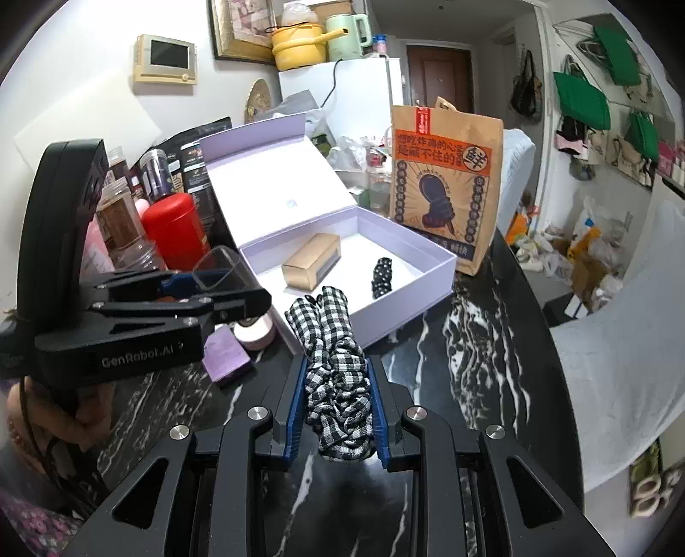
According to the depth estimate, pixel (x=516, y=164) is 423 millimeters from the camera.
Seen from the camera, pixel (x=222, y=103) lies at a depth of 667 millimeters.
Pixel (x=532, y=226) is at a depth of 1566 millimeters.
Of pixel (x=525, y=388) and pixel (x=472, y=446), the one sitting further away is pixel (x=525, y=388).
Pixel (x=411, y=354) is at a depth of 272 millimeters.
